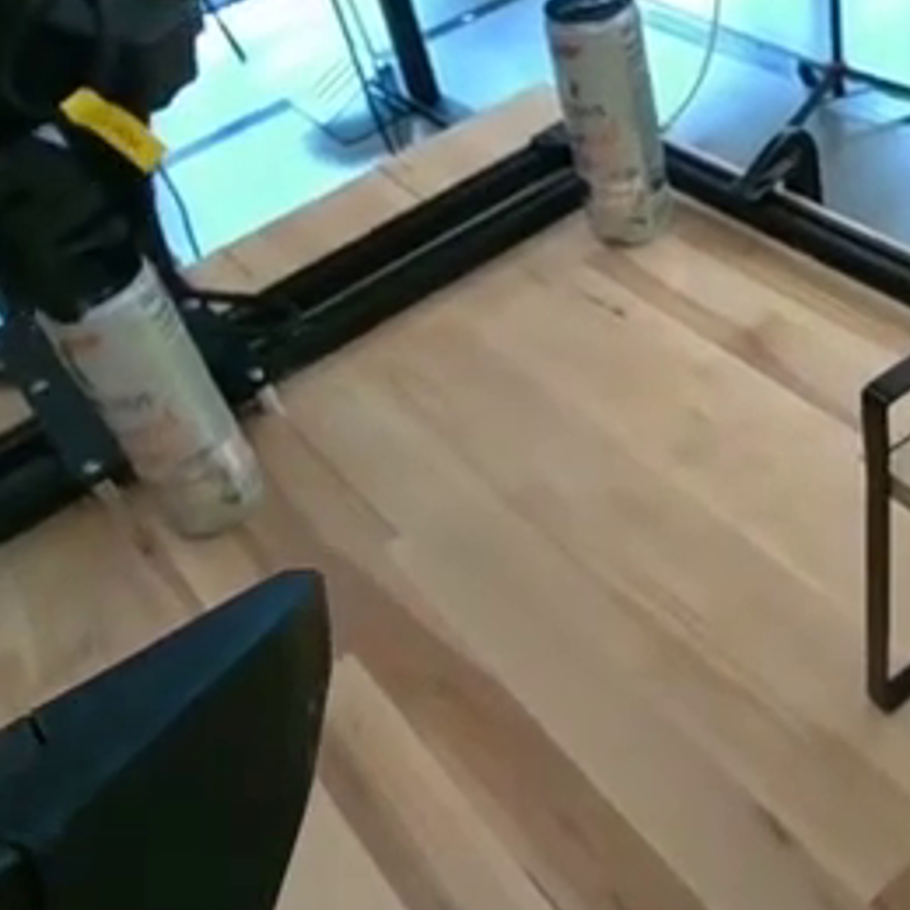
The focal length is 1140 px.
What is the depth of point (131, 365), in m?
0.54
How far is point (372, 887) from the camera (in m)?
0.46
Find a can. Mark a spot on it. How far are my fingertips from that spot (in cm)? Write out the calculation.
Where the fingertips would meet: pixel (727, 619), depth ≈ 10.9 cm
Can: pixel (600, 54), depth ≈ 66.5 cm
Ahead = object depth - fingertip depth = 66.5 - 10.9 = 55.6 cm
Right of the fingertips ≈ -2.0 cm
Down from the fingertips ≈ -23.7 cm
Distance = sqrt(ahead^2 + right^2 + down^2) = sqrt(55.6^2 + (-2.0)^2 + (-23.7)^2) = 60.5 cm
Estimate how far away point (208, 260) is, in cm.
84.1
